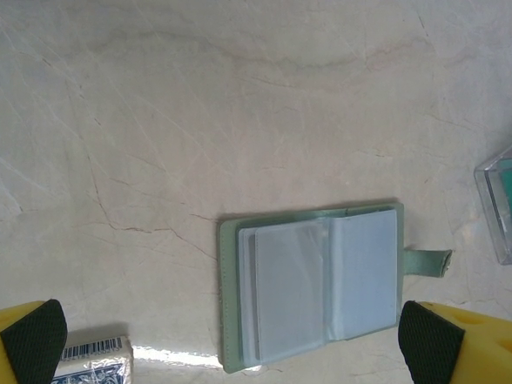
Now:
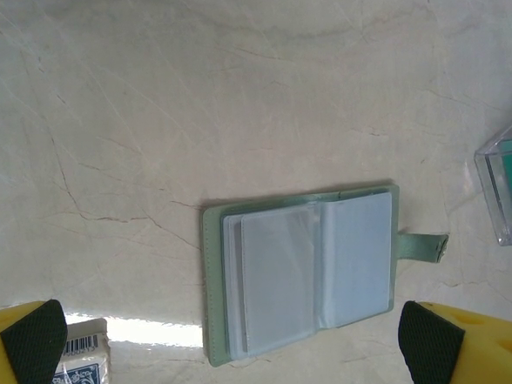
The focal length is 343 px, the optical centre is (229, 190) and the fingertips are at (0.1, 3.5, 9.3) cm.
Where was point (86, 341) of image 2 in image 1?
[111, 343]
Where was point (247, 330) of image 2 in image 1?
[260, 338]
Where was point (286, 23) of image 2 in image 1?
[297, 55]
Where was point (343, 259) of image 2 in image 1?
[351, 273]
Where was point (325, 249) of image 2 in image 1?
[334, 263]
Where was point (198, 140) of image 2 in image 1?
[216, 159]
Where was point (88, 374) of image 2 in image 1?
[112, 373]
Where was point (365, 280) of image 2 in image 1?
[372, 294]
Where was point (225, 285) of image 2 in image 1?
[240, 294]
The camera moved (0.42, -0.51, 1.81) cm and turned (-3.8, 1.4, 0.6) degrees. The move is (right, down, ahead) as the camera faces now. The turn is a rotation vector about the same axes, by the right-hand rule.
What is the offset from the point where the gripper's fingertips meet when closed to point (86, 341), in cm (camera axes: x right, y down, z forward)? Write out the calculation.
In image 1: (111, 343)
Lens distortion: small
Without the rotation = (111, 343) rotated by (3.8, -1.4, -0.6) degrees = (106, 319)
Parallax in y = 319 − 341 = -22 px
Pixels from centre = 319 − 190 = 129 px
Depth = (focal length × move down − pixels from centre × move ahead) ÷ parallax = (343 × (-0.51) − 129 × 1.81) ÷ (-22) = (-174.93 − 233.49) ÷ (-22) = -408.42 ÷ (-22) = 18.6 cm
Right of the camera = (x − centre x) × depth ÷ focal length = (86 − 229) × 18.6 ÷ 343 = -7.8 cm
Down from the camera = (y − centre y) × depth ÷ focal length = (341 − 190) × 18.6 ÷ 343 = 8.2 cm
Offset = (right, down, depth) − fingertips = (-7.8, 8.2, 18.6) − (0.1, 3.5, 9.3) = (-7.9, 4.7, 9.3) cm
Between the fingers? no
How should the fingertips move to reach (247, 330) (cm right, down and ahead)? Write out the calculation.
In image 1: (260, 338)
Lens distortion: small
Without the rotation = (260, 338) rotated by (3.8, -1.4, -0.6) degrees = (252, 311)
Parallax in y = 311 − 330 = -19 px
Pixels from centre = 311 − 190 = 121 px
Depth = (focal length × move down − pixels from centre × move ahead) ÷ parallax = (343 × (-0.51) − 121 × 1.81) ÷ (-19) = (-174.93 − 219.01) ÷ (-19) = -393.94 ÷ (-19) = 20.7 cm
Right of the camera = (x − centre x) × depth ÷ focal length = (247 − 229) × 20.7 ÷ 343 = 1.1 cm
Down from the camera = (y − centre y) × depth ÷ focal length = (330 − 190) × 20.7 ÷ 343 = 8.4 cm
Offset = (right, down, depth) − fingertips = (1.1, 8.4, 20.7) − (0.1, 3.5, 9.3) = (1.0, 4.9, 11.4) cm
Between the fingers? no
